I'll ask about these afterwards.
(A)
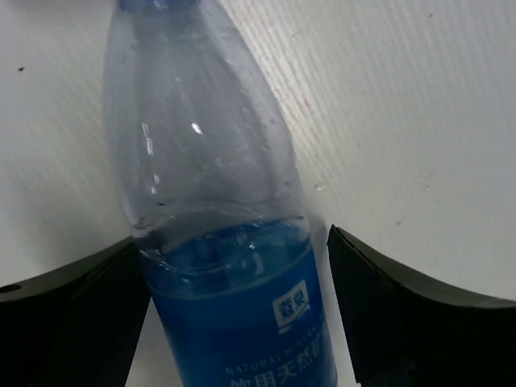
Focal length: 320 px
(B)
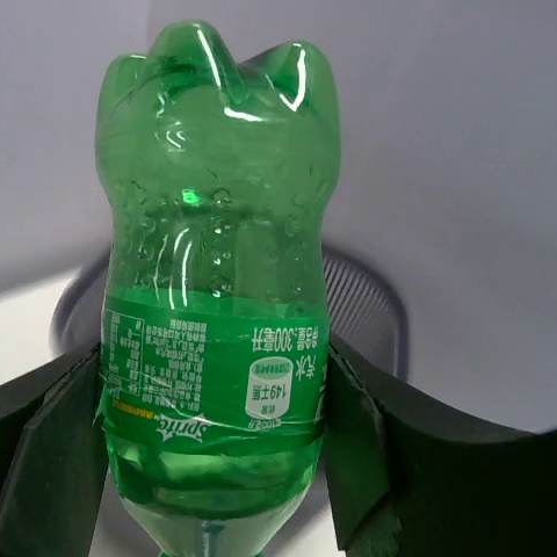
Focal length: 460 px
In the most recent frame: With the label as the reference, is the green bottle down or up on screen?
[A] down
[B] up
[B]
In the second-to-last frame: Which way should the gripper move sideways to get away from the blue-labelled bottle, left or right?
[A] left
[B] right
[B]
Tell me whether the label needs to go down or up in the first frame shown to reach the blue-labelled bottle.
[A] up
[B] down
[A]
